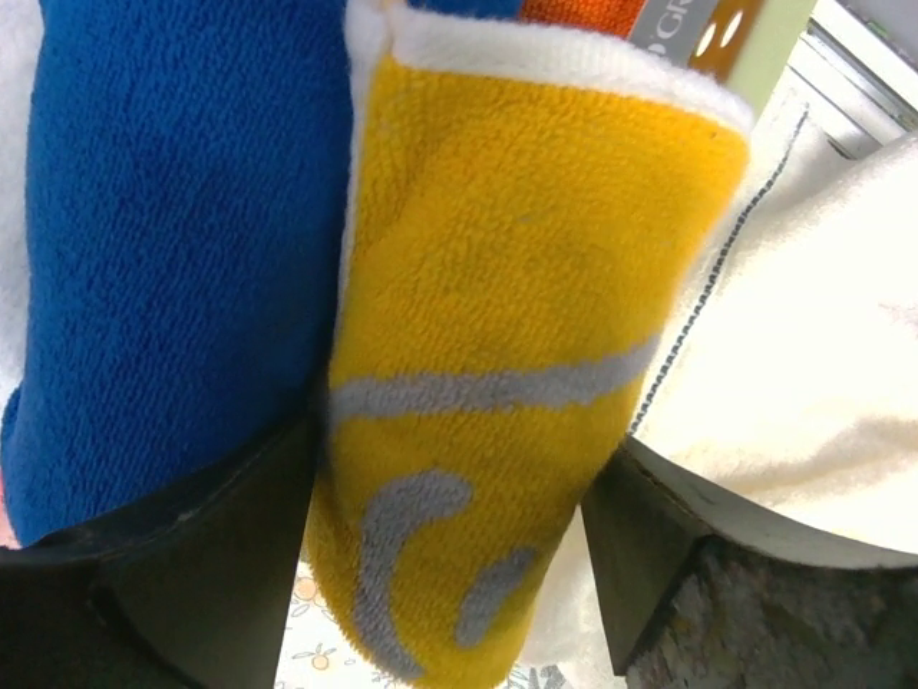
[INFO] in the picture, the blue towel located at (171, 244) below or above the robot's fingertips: Above.
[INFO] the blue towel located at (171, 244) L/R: Left.
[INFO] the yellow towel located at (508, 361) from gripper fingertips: 0.05 metres.
